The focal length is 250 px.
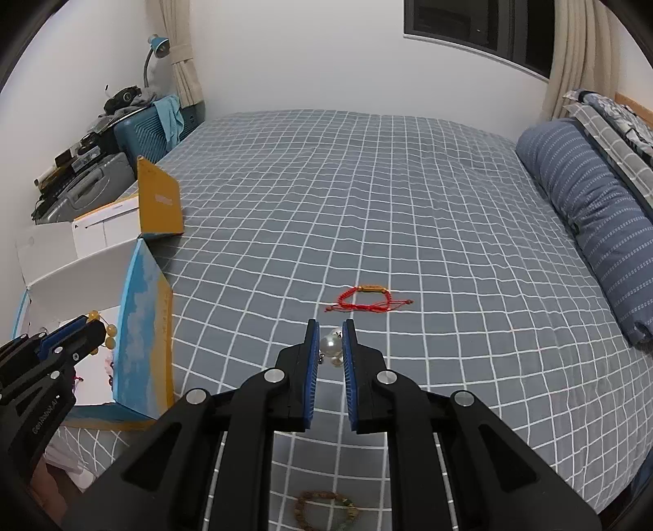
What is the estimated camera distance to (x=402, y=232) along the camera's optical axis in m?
0.467

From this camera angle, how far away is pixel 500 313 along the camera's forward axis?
319 millimetres

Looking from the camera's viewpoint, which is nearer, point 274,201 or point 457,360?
point 457,360

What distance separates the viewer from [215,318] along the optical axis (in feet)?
1.044

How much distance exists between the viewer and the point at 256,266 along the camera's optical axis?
1.287 ft

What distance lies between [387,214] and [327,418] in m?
0.403

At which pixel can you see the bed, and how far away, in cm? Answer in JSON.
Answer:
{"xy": [367, 196], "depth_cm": 55.7}

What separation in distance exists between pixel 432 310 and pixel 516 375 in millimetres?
159

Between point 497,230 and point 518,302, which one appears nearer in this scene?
point 518,302

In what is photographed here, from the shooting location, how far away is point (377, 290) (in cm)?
35.6

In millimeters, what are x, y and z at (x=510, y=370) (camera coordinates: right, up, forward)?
(239, -140, 254)

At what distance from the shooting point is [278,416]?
0.061 m

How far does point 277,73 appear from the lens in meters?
0.844

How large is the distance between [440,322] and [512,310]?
0.138 m

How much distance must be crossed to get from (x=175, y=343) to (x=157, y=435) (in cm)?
30.3

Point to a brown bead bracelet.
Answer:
(326,507)

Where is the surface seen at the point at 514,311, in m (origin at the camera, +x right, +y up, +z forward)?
(0.289, -0.071, 0.320)

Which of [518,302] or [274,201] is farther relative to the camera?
[274,201]

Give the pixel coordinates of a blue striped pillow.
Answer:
(591, 213)

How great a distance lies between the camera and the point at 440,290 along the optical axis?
359 mm
